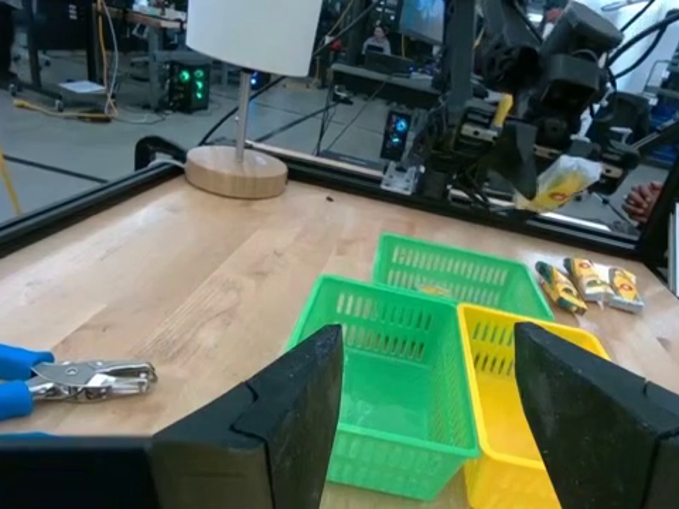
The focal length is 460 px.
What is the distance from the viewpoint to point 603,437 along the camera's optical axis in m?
0.066

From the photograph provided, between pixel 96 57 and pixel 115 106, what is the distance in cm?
39.5

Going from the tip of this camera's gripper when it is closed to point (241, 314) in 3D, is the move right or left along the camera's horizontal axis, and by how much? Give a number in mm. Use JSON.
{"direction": "left", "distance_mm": 103}

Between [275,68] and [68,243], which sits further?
[275,68]

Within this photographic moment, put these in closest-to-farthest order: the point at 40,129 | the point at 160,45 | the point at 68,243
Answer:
the point at 68,243, the point at 40,129, the point at 160,45

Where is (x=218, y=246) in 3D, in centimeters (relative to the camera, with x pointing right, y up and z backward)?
(-12.7, 0.8, -50.3)

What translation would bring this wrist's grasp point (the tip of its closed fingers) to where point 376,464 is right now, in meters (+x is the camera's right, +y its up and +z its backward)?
(0.000, -0.092, -0.135)

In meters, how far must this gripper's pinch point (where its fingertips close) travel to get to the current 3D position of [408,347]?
0.275

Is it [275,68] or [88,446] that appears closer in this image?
[88,446]

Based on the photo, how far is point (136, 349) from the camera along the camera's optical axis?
0.337 metres

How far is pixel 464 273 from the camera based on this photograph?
46.2cm

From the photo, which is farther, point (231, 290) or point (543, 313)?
point (231, 290)

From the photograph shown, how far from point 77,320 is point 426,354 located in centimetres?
26.8

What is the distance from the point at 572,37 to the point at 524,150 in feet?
0.443

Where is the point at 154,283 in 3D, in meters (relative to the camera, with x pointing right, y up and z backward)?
(-0.161, -0.026, -0.420)

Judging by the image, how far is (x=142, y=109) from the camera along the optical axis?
4247mm

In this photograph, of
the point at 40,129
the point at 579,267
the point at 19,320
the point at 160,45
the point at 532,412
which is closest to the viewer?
the point at 532,412

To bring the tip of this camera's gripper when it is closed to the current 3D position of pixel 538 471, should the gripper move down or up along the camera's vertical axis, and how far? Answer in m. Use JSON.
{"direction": "down", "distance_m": 0.094}

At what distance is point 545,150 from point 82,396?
44.2 centimetres

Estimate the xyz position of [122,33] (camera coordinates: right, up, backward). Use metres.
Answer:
(-1.782, 1.829, -3.966)

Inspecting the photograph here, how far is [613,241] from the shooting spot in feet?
2.274

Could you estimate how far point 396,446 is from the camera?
0.756 ft

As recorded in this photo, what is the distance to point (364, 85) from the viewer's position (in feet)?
4.450

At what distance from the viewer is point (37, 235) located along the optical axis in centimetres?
45.6

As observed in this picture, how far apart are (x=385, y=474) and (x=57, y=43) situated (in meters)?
4.636

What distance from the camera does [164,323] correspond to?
0.369m

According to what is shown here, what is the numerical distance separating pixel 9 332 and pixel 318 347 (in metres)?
0.330
